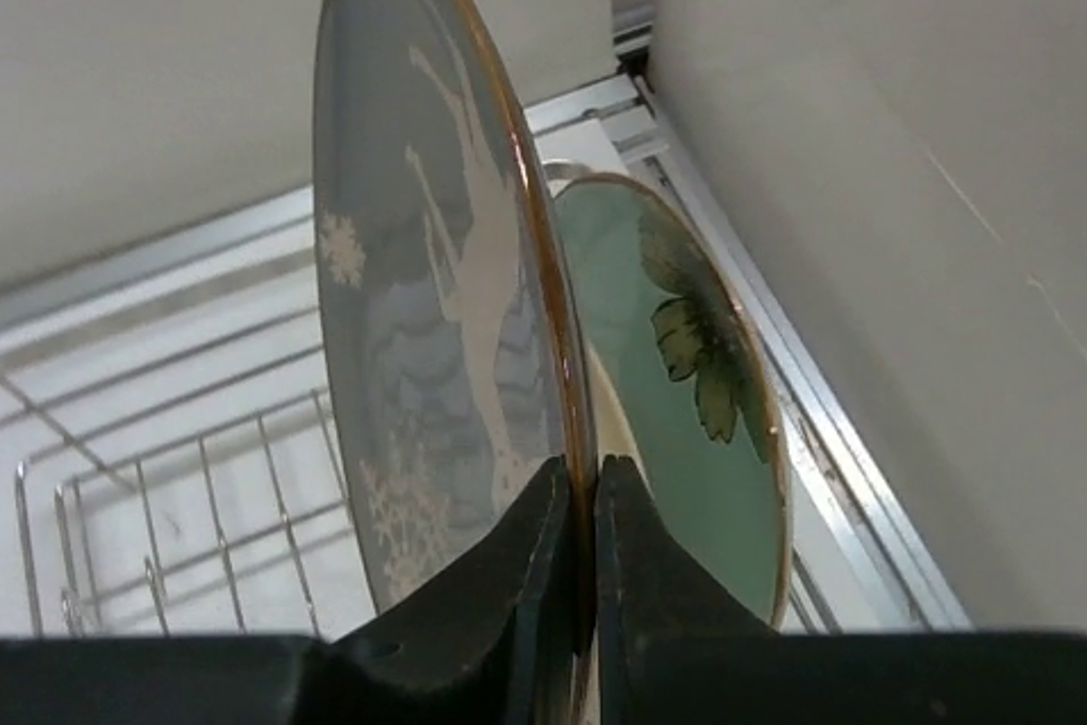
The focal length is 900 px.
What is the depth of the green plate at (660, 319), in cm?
30.4
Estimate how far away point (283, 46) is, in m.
0.482
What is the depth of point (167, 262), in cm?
52.3
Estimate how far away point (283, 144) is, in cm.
53.6
